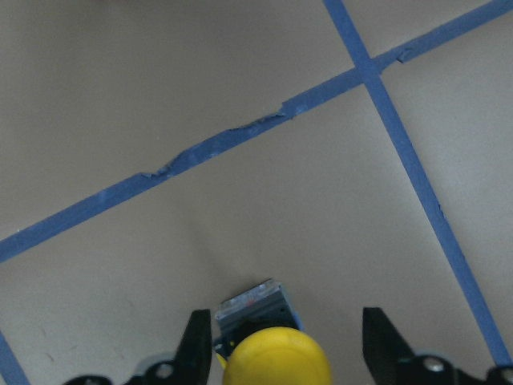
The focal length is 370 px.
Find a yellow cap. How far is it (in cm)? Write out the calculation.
Pixel: (276, 356)
Edge pixels: (230, 356), (325, 356)
Size in the image = 325 − 230 = 95 px
Actual size ≈ 3.5 cm
Depth = focal length × actual size ÷ size in the image = 370 × 3.5 ÷ 95 = 13.6 cm
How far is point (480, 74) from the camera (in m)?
0.21
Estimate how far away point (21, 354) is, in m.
0.19
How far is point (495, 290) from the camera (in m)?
0.21
